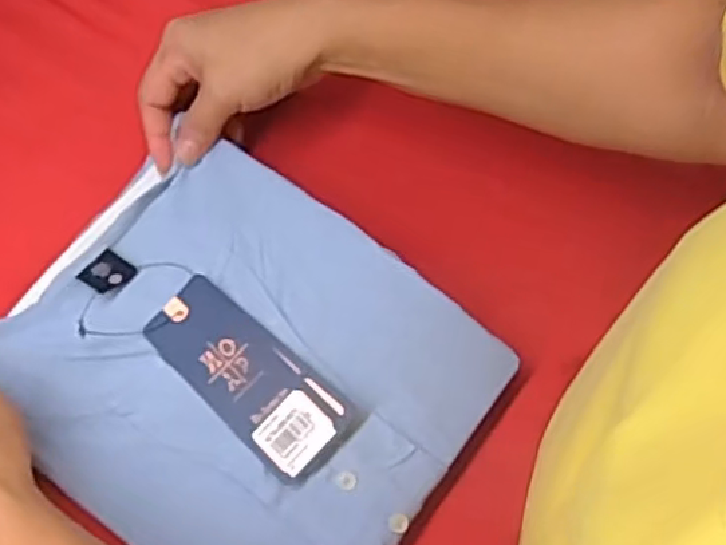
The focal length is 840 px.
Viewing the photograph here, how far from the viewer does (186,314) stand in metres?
0.457

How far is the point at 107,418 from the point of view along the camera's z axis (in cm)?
45.3

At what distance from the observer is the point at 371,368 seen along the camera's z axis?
1.454ft

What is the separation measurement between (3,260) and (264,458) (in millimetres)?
218

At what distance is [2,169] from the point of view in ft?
1.752

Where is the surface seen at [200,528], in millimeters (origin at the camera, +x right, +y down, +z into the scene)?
(-83, 131, 422)

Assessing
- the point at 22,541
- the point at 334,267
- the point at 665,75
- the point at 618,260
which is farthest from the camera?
the point at 618,260

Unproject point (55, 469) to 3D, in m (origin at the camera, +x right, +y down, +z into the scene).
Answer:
(-0.166, 0.107, 0.452)

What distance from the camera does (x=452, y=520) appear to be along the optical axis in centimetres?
45.2

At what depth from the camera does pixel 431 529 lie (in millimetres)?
449

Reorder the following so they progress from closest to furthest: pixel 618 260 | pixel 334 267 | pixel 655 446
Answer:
pixel 655 446 < pixel 334 267 < pixel 618 260

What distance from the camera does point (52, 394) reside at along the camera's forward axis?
0.464 metres

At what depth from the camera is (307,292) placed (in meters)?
0.455

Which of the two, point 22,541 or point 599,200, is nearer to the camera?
point 22,541

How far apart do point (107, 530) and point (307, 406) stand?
0.123m

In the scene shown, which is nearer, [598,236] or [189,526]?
[189,526]

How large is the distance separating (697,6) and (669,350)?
196 millimetres

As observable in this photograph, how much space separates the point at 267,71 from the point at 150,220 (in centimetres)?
10.6

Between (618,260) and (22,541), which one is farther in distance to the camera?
(618,260)

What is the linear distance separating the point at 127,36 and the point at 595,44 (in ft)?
0.989

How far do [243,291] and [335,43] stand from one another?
5.50 inches

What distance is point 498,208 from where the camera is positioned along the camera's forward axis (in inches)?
20.74

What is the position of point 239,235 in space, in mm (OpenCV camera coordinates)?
(-68, -20, 470)
